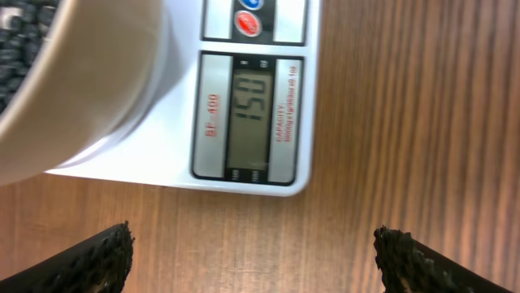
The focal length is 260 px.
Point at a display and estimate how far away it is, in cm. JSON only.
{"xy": [252, 94], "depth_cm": 13.9}
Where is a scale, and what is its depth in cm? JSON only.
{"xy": [219, 138], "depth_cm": 13.9}
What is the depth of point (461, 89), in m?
0.142
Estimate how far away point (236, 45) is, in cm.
13.9
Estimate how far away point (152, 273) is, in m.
0.166
